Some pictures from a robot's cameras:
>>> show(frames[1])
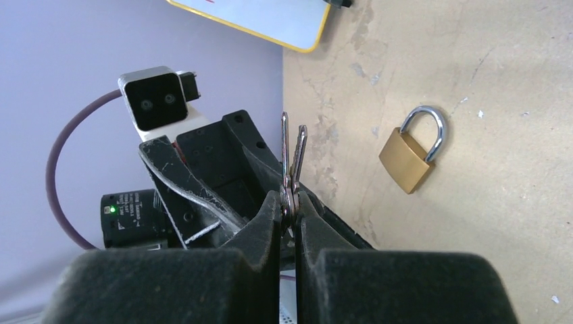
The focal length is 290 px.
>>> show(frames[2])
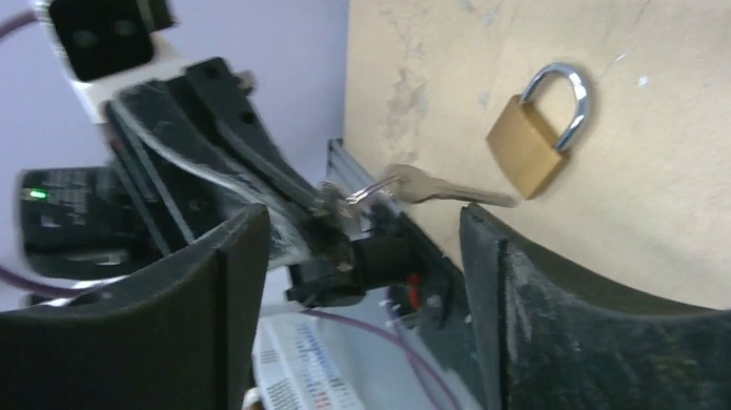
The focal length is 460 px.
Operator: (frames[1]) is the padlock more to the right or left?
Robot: right
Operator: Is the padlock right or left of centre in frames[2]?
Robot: right
